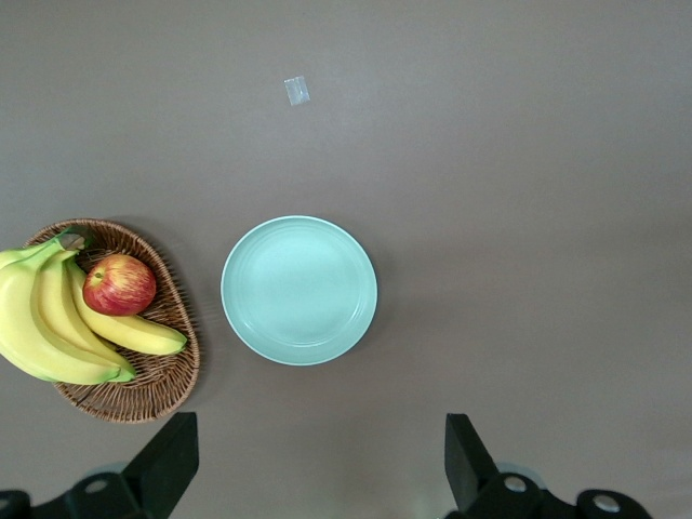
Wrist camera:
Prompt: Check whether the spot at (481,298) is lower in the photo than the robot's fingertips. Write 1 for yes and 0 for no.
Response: 0

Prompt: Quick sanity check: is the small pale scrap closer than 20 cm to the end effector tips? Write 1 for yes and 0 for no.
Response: 0

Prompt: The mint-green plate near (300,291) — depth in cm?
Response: about 55.2 cm

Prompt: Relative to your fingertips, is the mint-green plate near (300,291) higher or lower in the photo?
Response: higher

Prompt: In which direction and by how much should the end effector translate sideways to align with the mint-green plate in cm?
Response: left: 5.5 cm

